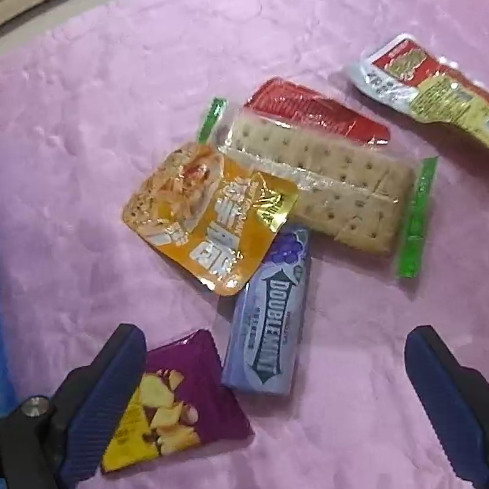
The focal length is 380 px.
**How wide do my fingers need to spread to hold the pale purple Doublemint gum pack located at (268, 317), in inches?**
About 1.2 inches.

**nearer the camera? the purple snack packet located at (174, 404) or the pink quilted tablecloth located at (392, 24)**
The purple snack packet.

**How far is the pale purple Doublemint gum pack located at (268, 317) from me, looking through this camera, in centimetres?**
About 16.0 centimetres.

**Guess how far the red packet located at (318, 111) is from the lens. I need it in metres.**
About 0.217 metres.

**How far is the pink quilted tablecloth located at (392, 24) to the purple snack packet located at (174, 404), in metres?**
About 0.314 metres.

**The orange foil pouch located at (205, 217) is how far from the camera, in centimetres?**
About 18.4 centimetres.

